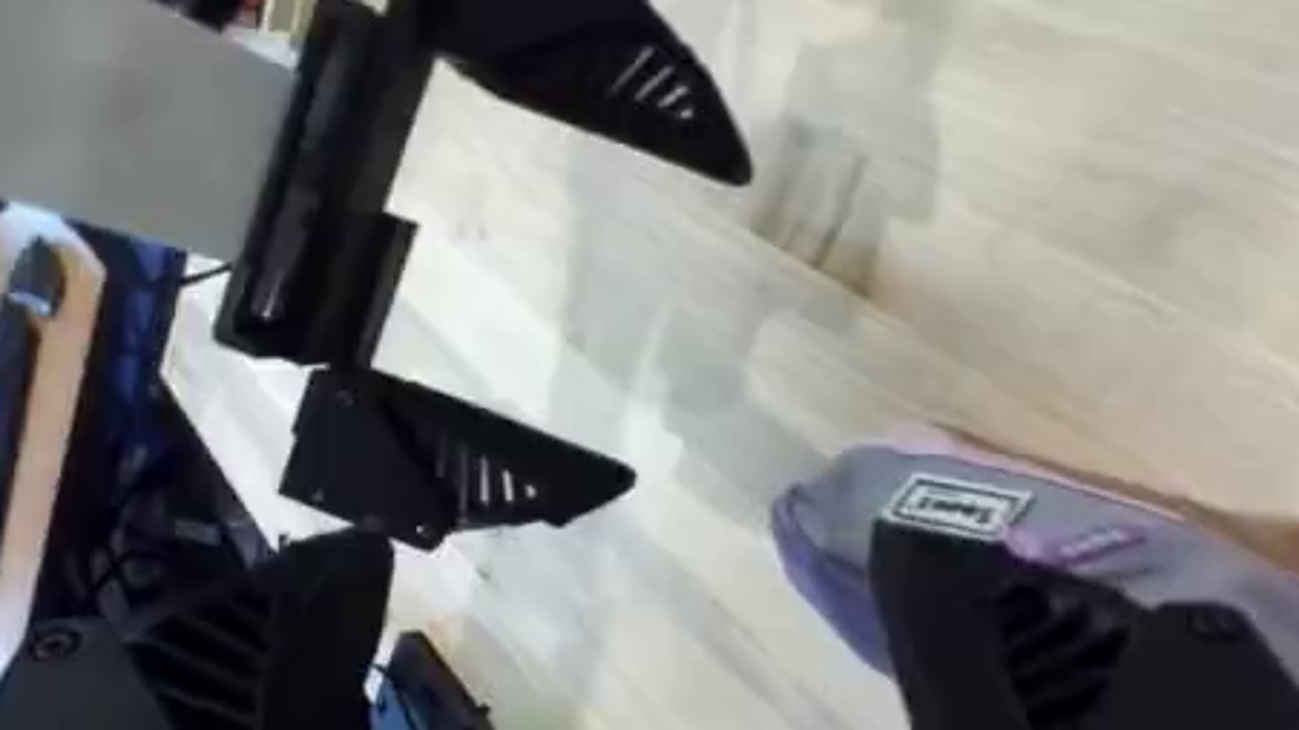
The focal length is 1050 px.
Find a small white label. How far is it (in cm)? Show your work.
Position in the image: (941, 504)
Opposite edges: (895, 497), (1019, 518)
Apparent size = sqrt((1019 - 895)^2 + (518 - 497)^2) = 126 px
True size: about 3.7 cm
Distance = focal length * true size / apparent size = 1050 * 3.7 / 126 = 30.8 cm
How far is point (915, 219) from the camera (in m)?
0.377
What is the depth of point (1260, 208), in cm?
29.7
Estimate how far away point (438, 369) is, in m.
0.597
